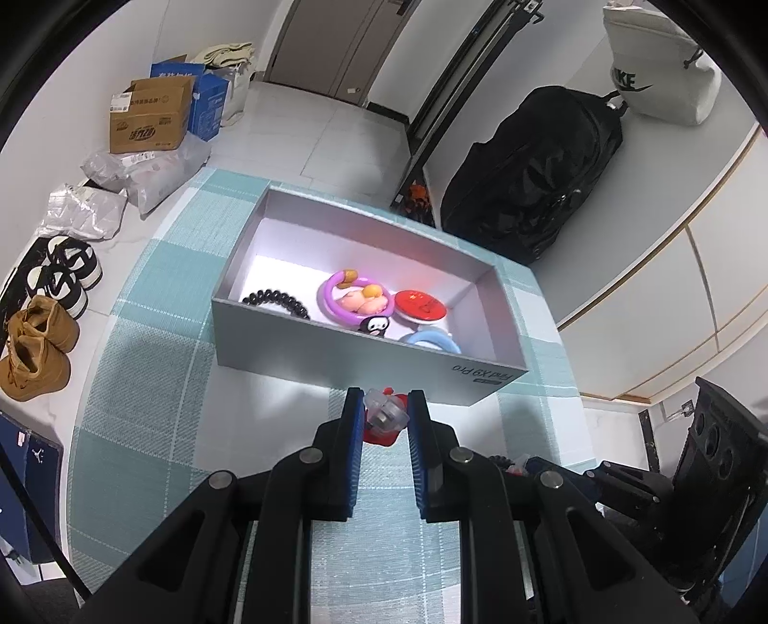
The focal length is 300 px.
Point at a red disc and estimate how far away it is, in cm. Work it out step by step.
Pixel: (417, 304)
Edge pixels: (394, 297), (445, 314)
Apparent size = sqrt((445 - 394)^2 + (314 - 297)^2) = 54 px
Physical size ≈ 4.1 cm
Distance from the camera = focal length * physical size / apparent size = 300 * 4.1 / 54 = 22.8 cm
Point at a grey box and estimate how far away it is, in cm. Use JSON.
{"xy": [294, 241], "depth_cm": 19.9}
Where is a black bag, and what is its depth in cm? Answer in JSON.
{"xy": [518, 185], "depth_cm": 42.7}
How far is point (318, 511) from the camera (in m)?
0.064
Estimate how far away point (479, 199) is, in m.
0.509
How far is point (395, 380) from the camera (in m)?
0.169
